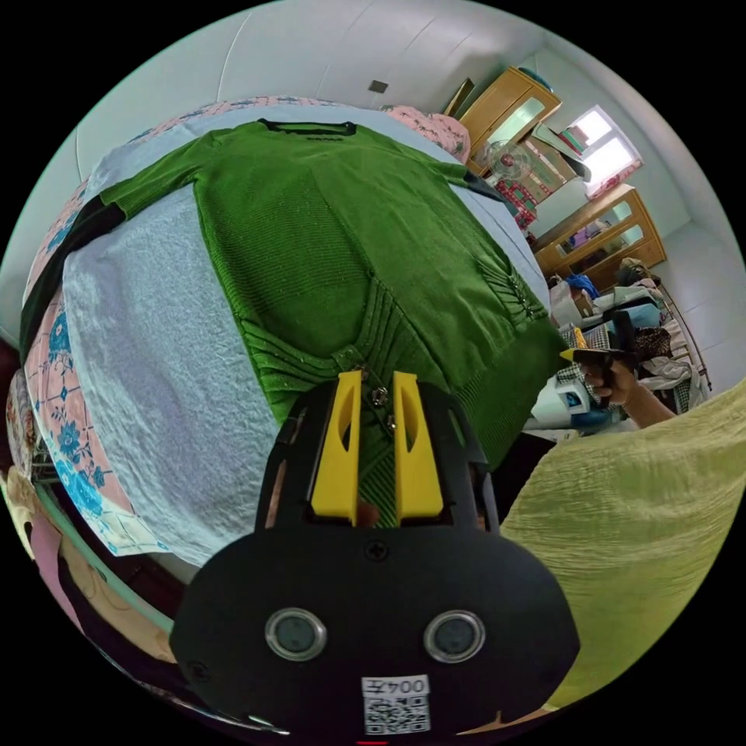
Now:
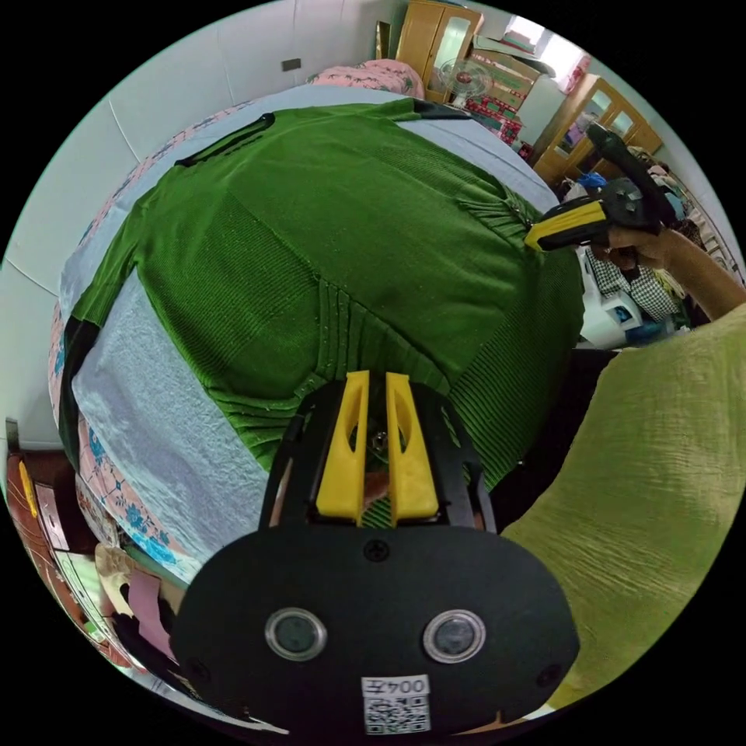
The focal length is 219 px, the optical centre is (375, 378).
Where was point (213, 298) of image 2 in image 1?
[272, 246]
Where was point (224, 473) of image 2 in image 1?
[220, 414]
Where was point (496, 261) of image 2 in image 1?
[493, 317]
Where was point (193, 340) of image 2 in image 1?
[237, 271]
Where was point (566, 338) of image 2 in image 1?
[529, 389]
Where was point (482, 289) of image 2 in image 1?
[481, 332]
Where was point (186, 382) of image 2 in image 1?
[211, 307]
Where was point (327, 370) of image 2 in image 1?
[365, 347]
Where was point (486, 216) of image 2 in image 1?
[494, 282]
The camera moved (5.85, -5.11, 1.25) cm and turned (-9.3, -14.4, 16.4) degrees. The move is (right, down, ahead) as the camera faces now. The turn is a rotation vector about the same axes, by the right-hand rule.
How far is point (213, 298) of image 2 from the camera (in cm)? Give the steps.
Same point in image 1: (272, 246)
Lens distortion: too large to triangulate
Estimated depth ≈ 15.8 cm
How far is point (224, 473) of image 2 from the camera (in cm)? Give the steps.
Same point in image 1: (220, 414)
Lens distortion: too large to triangulate
Estimated depth ≈ 14.4 cm
